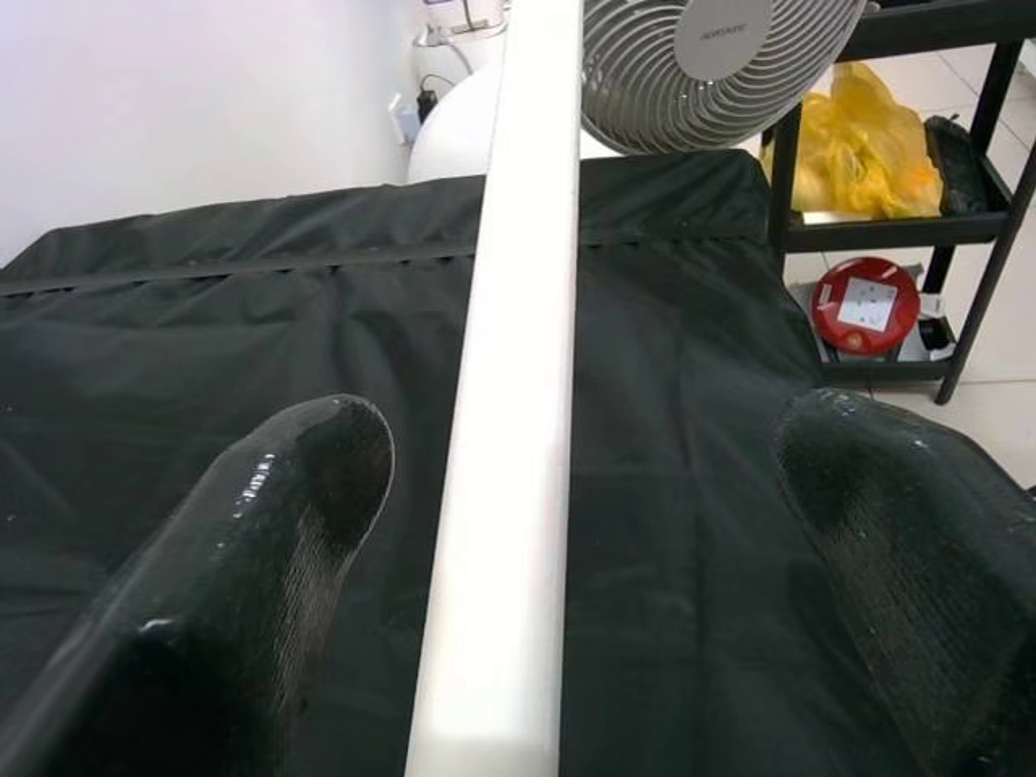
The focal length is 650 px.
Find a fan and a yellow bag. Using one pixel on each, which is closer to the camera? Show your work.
Fan: pixel (713, 67), depth ≈ 49.0 cm
Yellow bag: pixel (858, 146), depth ≈ 93.5 cm
Compare the depths: 49.0 < 93.5
Closer to the camera: fan
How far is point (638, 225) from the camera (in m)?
0.440
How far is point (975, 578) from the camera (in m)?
0.061
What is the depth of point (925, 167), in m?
0.923
